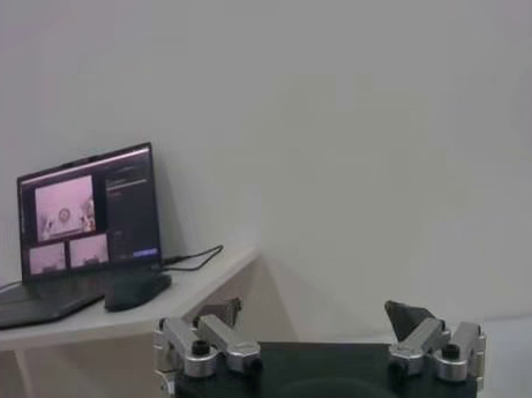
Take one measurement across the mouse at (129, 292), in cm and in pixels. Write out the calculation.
Real size ≈ 8.9 cm
Edges: (105, 301), (169, 280)
Size in the image = √((169 − 105)² + (301 − 280)²) = 67 px
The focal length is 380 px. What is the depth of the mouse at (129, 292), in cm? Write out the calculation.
Distance = focal length × real size ÷ size in the image = 380 × 8.9 ÷ 67 = 50.5 cm
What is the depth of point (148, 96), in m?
0.77
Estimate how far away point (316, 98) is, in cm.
69.7
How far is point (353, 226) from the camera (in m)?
0.71
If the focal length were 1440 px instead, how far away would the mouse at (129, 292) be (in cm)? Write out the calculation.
Distance = focal length × real size ÷ size in the image = 1440 × 8.9 ÷ 67 = 191.3 cm
